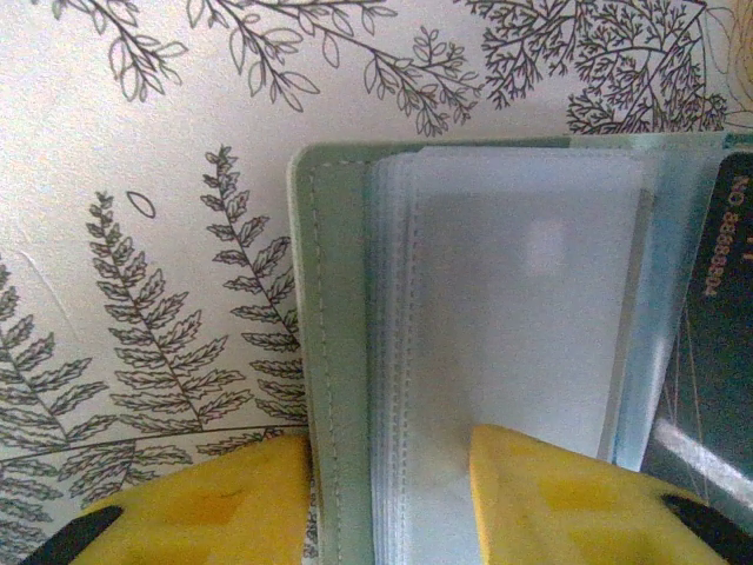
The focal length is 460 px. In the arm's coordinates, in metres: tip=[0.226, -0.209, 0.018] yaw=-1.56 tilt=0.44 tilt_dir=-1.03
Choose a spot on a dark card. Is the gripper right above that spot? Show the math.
Dark card: pixel (720, 328)
Where the gripper would land: (389, 451)
Offset right in the picture ≈ 0.059 m
Offset up in the picture ≈ 0.025 m
Picture right, in the arm's axes = (cos(yaw), sin(yaw)) = (cos(-1.56), sin(-1.56)) = (0.011, -1.000)
Picture up, in the arm's axes = (-sin(yaw), cos(yaw)) = (1.000, 0.011)
Move = offset right × picture right + offset up × picture up = 0.059 × (0.011, -1.000) + 0.025 × (1.000, 0.011) = (0.026, -0.059) m
Target = tip + move = (0.226, -0.209) + (0.026, -0.059) = (0.252, -0.268) m
Length of the move = √(0.026² + (-0.059)²) = 0.064 m
Lined up (within 0.02 m)? 0.064 ≥ 0.02, so no
